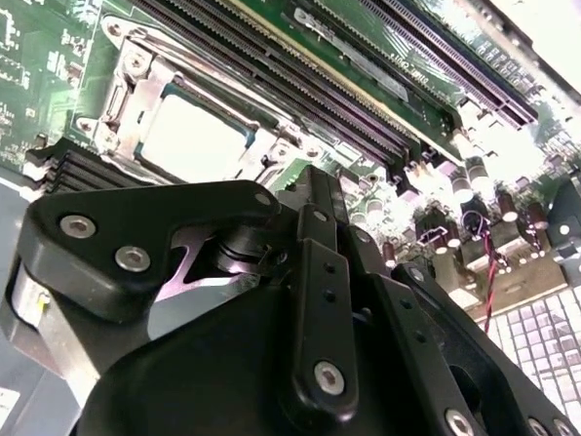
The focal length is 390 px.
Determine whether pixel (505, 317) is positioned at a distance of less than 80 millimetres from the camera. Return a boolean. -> false
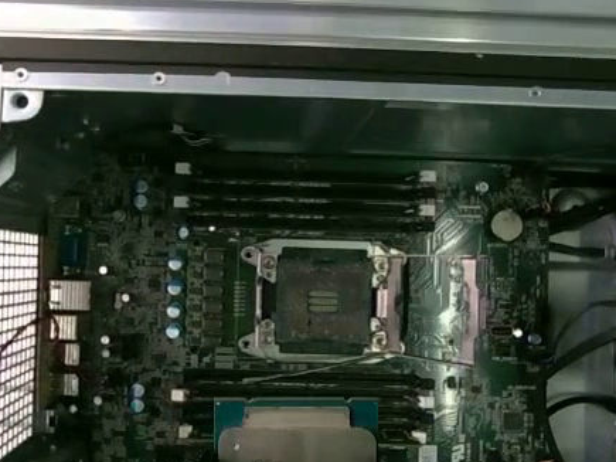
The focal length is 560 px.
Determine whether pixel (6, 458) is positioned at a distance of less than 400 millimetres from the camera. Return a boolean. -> true
